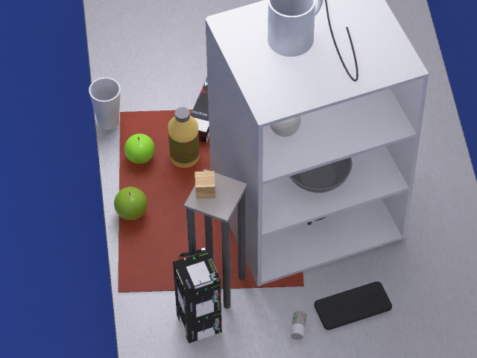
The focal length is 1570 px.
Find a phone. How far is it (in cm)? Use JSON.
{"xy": [352, 305], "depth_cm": 303.5}
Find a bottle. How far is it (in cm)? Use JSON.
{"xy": [183, 139], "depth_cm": 316.5}
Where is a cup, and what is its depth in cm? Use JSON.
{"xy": [106, 101], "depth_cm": 321.7}
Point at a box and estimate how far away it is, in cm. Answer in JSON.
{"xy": [197, 296], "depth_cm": 287.6}
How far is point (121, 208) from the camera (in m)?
3.125
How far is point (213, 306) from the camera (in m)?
2.925
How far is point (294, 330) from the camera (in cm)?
298.2
